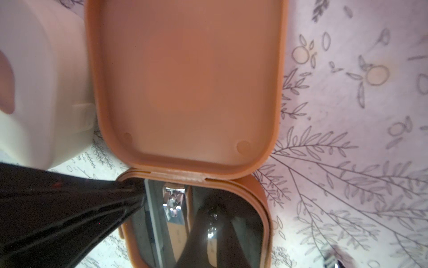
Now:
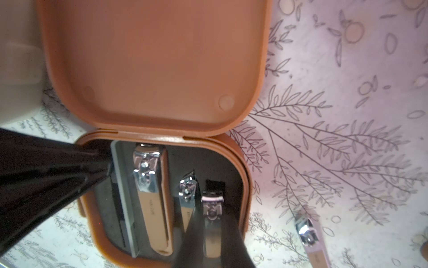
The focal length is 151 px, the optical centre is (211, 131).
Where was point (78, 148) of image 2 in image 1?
[119, 186]
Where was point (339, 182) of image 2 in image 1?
[374, 224]
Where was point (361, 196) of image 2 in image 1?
[404, 242]
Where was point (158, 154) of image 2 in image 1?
[183, 190]
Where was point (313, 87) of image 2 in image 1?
[335, 128]
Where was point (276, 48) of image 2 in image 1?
[292, 93]
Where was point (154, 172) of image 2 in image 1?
[180, 207]
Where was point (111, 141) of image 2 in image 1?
[144, 179]
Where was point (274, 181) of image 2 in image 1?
[297, 217]
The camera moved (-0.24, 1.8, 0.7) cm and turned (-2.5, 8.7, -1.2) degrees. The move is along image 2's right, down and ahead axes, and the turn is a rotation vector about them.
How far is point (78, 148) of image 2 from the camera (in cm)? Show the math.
In image 1: (119, 186)
Lens distortion: small
Corrected for the turn = (119, 186) rotated by (2.5, -8.7, 1.2) degrees = (85, 182)
Parallax in y = 182 - 148 = 34 px
Pixels from centre = 182 - 131 = 51 px
Depth = (focal length × move down - pixels from centre × move ahead) / parallax = (151 × 1.8 - 51 × 0.7) / 34 = (271.8 - 35.7) / 34 = 236.1 / 34 = 6.9 cm
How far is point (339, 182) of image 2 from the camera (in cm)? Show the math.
In image 1: (374, 224)
Lens distortion: small, but non-square pixels can throw off triangulation
Estimated depth ≈ 9.6 cm
